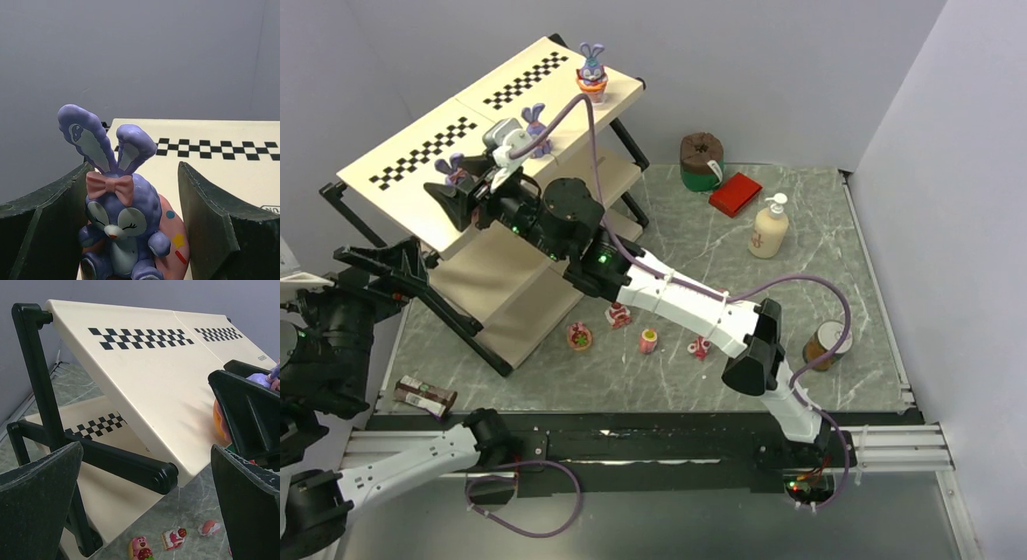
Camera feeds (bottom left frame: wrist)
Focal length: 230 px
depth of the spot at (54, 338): 758 mm.
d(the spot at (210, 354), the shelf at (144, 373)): 172 mm.
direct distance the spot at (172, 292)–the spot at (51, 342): 409 mm.
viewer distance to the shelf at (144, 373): 255 mm.
